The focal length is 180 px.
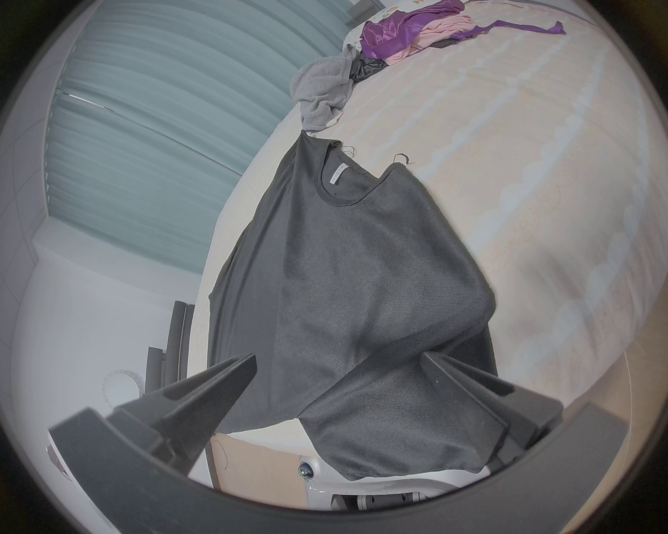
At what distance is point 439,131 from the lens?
0.139 metres

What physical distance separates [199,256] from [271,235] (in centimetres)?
233.3

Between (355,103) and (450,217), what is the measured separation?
345 millimetres

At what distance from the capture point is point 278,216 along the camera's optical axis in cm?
32.9

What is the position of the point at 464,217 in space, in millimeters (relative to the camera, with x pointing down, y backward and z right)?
(-35, -107, 93)

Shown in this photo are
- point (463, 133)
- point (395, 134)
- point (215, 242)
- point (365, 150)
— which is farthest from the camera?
point (215, 242)

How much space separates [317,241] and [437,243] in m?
0.136

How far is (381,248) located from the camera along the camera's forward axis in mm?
146

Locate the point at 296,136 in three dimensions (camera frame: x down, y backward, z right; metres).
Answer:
(-0.399, -0.467, -0.112)

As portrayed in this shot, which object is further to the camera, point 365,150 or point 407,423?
point 365,150

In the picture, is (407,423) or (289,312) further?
(289,312)

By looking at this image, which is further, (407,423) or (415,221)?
(415,221)

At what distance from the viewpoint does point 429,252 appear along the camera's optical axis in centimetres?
11.5

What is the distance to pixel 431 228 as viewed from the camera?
11.8cm

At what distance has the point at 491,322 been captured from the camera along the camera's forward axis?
0.262 feet

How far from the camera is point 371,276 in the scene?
0.145 m

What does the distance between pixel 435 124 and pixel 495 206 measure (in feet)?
0.397

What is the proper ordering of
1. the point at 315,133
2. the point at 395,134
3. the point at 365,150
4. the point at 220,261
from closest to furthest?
the point at 395,134, the point at 365,150, the point at 315,133, the point at 220,261

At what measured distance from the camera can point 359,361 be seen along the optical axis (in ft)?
0.408

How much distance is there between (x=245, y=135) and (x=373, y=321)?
1678mm

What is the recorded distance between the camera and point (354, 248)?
0.167 metres

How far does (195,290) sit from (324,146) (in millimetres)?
2619

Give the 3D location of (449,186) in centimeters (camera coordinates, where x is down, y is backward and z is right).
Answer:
(-6.5, -12.1, 9.3)
